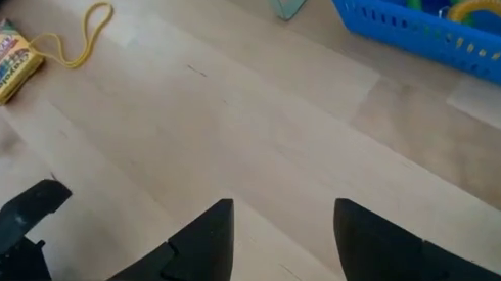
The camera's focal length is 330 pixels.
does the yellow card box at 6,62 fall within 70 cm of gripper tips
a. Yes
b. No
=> a
